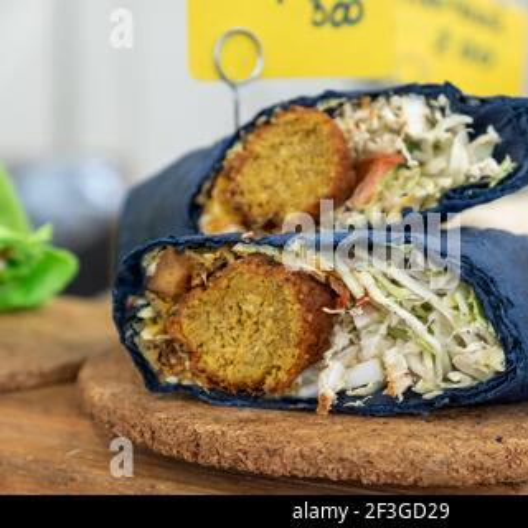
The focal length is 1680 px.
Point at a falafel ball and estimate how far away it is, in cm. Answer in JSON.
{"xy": [253, 325], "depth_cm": 46.3}
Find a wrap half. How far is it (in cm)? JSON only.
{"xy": [386, 317], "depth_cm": 46.7}
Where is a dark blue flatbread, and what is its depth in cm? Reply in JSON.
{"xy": [525, 307], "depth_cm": 45.3}
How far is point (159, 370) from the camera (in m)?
0.476
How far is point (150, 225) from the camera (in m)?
0.550
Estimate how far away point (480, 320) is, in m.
0.452
